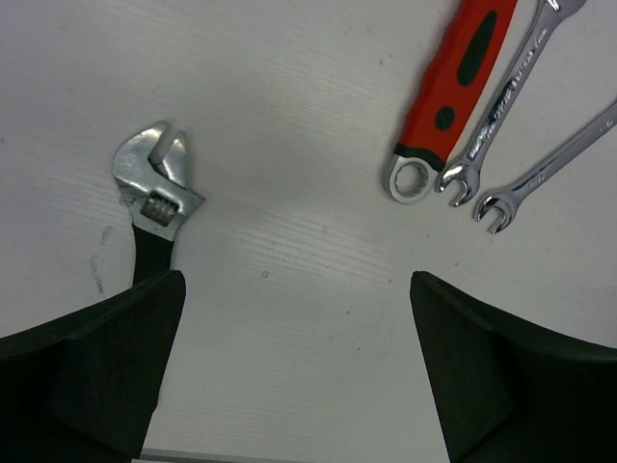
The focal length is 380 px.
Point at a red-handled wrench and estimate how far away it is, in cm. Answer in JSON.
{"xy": [455, 79], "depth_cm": 20.9}
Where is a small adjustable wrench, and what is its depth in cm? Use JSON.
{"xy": [159, 200], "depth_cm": 20.1}
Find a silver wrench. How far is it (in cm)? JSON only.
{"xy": [513, 82], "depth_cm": 23.0}
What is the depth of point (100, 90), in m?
0.19
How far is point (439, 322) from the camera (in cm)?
11.5
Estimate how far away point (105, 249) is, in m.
0.21
